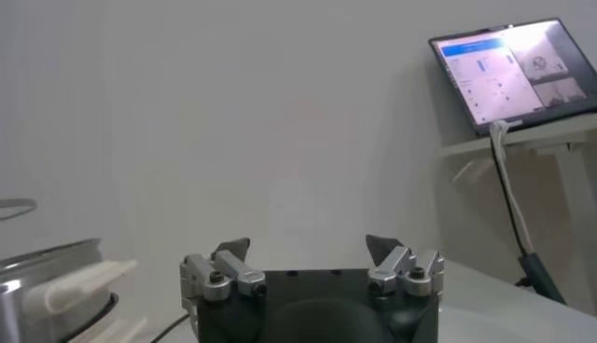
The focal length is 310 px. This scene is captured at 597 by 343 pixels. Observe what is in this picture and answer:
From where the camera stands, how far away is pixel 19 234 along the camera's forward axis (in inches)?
23.40

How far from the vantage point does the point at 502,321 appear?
14.57 inches

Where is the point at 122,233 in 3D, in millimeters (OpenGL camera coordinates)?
(-365, -116, -627)

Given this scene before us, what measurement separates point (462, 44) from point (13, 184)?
979 millimetres

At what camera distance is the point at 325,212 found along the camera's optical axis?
26.45 inches

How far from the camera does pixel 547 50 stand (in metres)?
0.688

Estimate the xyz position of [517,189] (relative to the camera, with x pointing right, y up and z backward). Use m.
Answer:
(0.500, -0.029, -0.702)

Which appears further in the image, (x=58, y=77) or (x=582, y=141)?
(x=58, y=77)

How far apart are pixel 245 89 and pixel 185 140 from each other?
168 millimetres

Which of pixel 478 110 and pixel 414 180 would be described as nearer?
pixel 478 110

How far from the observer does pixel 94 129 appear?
2.039ft

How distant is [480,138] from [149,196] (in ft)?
2.243

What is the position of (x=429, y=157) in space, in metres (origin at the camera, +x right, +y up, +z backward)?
(0.298, 0.044, -0.707)

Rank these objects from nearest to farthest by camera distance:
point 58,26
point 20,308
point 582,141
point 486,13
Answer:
point 20,308, point 582,141, point 58,26, point 486,13

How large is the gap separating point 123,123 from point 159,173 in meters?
0.125

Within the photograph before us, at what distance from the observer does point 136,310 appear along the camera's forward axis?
622mm

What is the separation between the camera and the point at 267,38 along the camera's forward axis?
663 mm

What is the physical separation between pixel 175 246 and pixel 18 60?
0.479 metres

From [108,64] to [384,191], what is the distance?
2.100ft

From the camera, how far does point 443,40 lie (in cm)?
68.1

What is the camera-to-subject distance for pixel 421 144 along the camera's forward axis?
27.77 inches

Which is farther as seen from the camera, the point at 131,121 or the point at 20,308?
the point at 131,121

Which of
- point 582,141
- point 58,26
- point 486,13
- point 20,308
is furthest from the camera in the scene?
point 486,13
